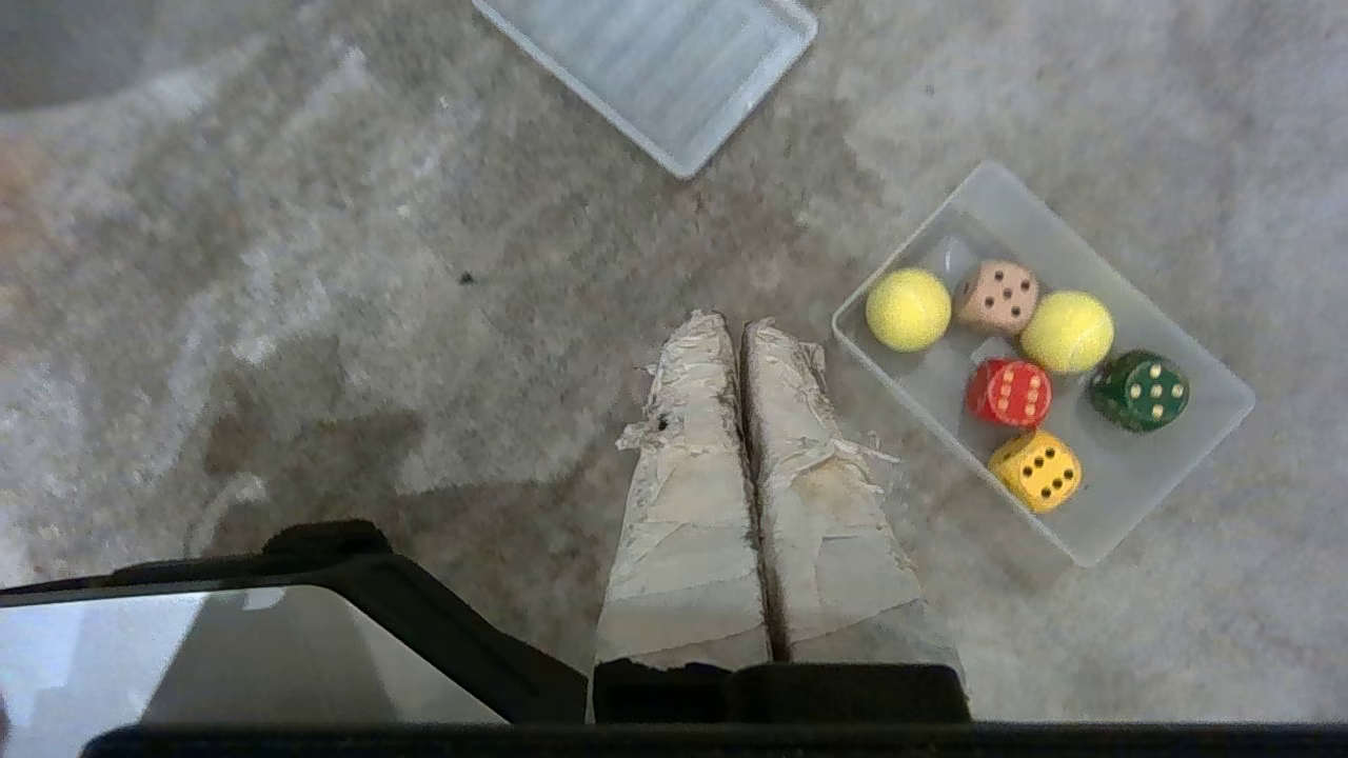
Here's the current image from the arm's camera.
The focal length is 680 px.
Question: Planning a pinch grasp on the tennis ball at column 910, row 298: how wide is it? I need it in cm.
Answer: About 6.1 cm.

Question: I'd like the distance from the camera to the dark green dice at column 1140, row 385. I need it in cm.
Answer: It's about 50.4 cm away.

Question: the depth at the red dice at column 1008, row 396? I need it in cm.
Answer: Looks like 51.5 cm.

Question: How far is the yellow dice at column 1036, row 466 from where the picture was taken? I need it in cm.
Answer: Somewhere near 50.9 cm.

